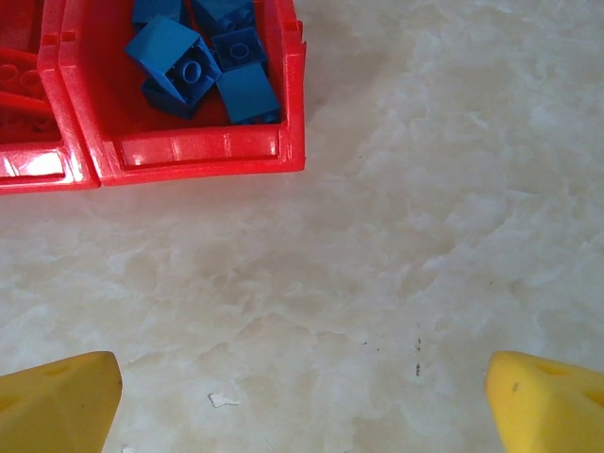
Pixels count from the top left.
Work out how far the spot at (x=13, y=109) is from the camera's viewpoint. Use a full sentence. Relative to the camera, the spot at (x=13, y=109) sits at a depth of 222 mm.
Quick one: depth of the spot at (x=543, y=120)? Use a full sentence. The spot at (x=543, y=120) lies at roughly 277 mm from the camera.
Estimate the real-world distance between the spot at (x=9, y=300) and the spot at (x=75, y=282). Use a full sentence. As the crow flies, the spot at (x=9, y=300) to the spot at (x=75, y=282) is 38 mm.
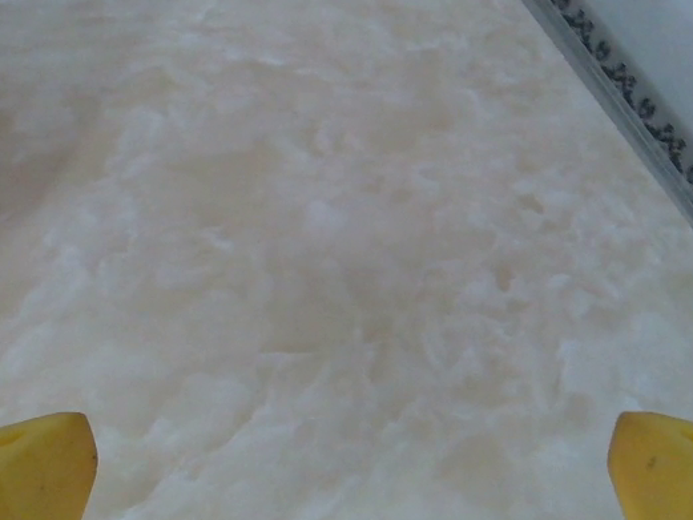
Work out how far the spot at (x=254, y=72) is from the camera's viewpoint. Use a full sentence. Relative to the camera, the spot at (x=254, y=72) sits at a depth of 292 mm.
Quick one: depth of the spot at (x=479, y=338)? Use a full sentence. The spot at (x=479, y=338) lies at roughly 233 mm from the camera.
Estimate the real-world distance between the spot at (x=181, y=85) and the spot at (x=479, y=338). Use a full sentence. As the crow flies, the spot at (x=181, y=85) to the spot at (x=479, y=338) is 204 mm.
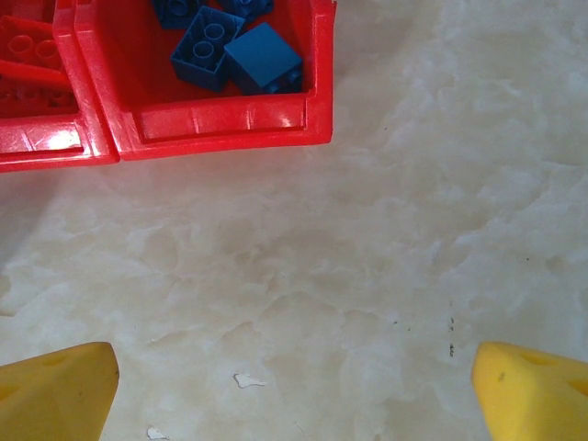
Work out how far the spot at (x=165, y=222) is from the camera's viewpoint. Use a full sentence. Relative to the camera, the spot at (x=165, y=222) sits at a depth of 220 mm.
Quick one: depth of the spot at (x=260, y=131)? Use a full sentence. The spot at (x=260, y=131) lies at roughly 201 mm from the camera.
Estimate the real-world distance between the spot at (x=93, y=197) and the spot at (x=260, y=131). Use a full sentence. As the crow flies, the spot at (x=93, y=197) to the spot at (x=260, y=131) is 115 mm.
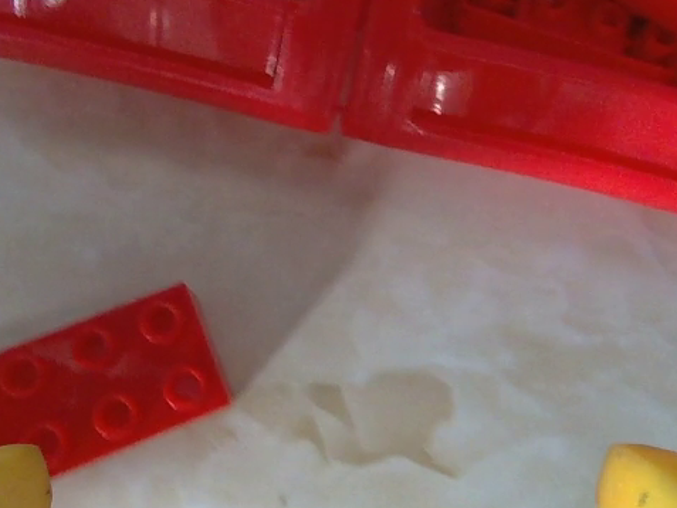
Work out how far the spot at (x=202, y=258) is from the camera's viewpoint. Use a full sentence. Relative to the camera, the spot at (x=202, y=258) sits at a depth of 153 mm.
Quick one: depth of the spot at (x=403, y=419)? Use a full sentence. The spot at (x=403, y=419) lies at roughly 151 mm from the camera.
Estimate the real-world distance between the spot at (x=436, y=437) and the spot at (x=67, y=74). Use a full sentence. As the crow flies, the spot at (x=436, y=437) to the spot at (x=67, y=74) is 146 mm.
